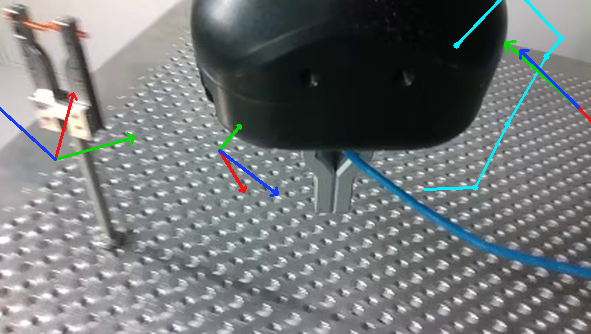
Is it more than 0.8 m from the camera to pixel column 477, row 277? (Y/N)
N
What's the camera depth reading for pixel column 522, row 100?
0.532 m
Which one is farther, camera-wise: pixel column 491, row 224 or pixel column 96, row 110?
pixel column 491, row 224
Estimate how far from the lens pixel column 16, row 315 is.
0.263 m
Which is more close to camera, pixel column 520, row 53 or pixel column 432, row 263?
pixel column 432, row 263
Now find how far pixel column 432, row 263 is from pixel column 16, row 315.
0.289 m
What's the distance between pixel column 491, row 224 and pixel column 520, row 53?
0.382 m
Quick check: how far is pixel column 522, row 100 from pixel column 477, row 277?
0.302 m
